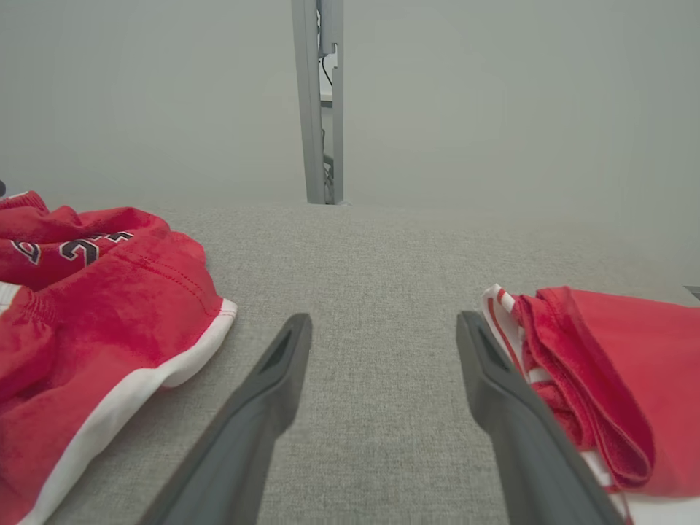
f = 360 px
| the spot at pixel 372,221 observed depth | 36.6cm |
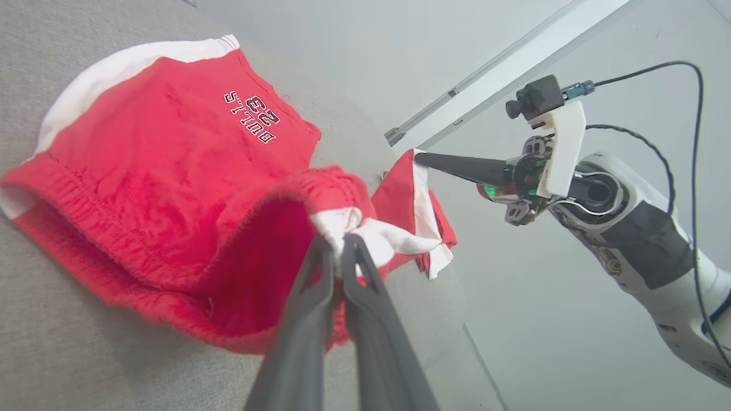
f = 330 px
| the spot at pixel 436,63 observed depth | 116.4cm |
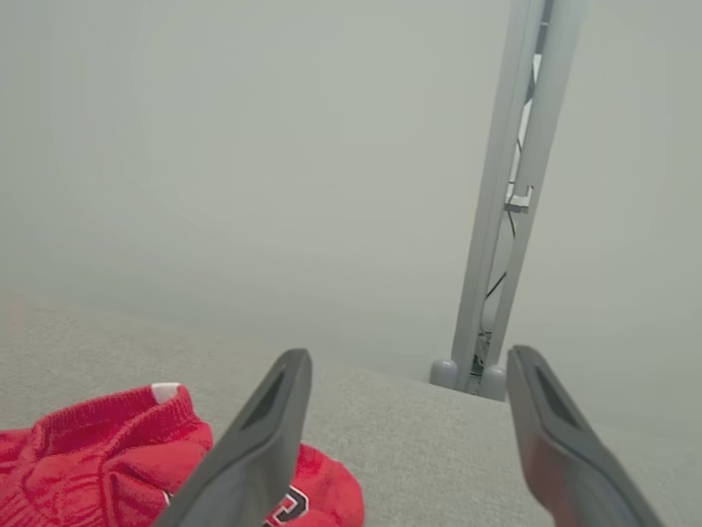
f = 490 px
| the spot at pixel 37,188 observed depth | 81.1cm |
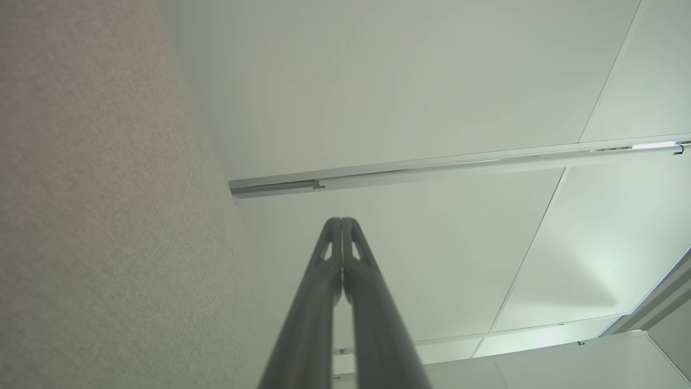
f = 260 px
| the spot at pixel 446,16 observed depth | 52.7cm |
